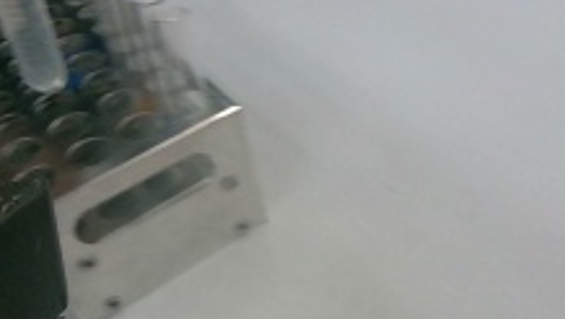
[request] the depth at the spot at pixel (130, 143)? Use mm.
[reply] Around 230 mm.
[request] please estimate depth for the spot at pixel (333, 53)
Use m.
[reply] Around 0.391 m.
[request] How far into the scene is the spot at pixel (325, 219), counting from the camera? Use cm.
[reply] Looks like 28.2 cm.
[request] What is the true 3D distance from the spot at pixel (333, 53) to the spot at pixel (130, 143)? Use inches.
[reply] It's about 7.8 in.
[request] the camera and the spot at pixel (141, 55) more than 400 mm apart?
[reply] no
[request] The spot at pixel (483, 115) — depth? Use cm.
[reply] The spot at pixel (483, 115) sits about 32.2 cm away.
